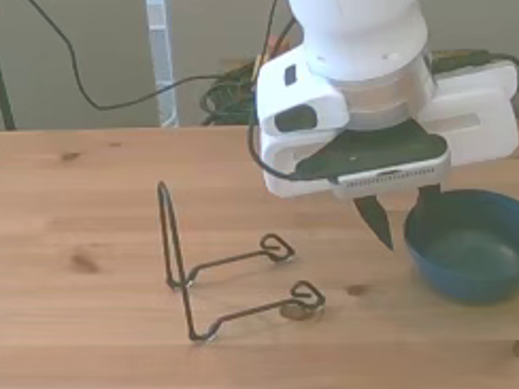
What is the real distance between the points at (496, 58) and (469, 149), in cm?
7.7
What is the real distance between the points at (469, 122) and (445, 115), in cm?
1.9
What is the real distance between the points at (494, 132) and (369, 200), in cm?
11.9
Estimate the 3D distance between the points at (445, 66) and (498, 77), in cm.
4.2
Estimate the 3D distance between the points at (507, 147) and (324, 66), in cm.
17.0
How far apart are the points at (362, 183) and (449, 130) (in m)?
0.087
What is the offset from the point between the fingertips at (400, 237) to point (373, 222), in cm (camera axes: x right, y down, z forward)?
-2.9, -1.4, -3.0
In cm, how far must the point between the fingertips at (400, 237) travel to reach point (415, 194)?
6.7
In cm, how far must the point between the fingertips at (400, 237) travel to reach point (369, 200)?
6.8
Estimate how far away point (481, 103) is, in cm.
60.6
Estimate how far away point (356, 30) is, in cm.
53.2
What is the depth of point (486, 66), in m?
0.602
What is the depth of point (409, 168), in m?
0.655
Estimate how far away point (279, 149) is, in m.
0.639
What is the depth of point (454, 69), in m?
0.600
